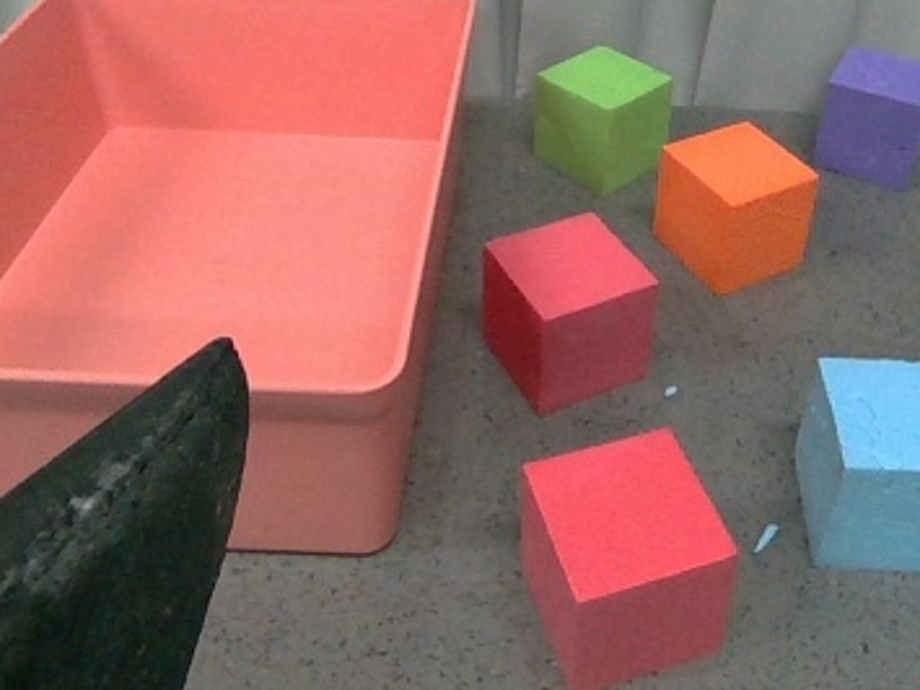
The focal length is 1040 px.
(1) My fingers need to get to the blue block at (897,473). Left or right, up or down, forward or back, by how much each?
Solution: Right by 11.0 cm / down by 21.7 cm / forward by 20.2 cm
(2) Does the TCP fall short of the pink cube at (568,307) after 10 cm along its heading? True or false?
Solution: True
(3) How far do the fingertips need to slide left or right to match up with the pink cube at (568,307)?
Solution: Left by 1.3 cm
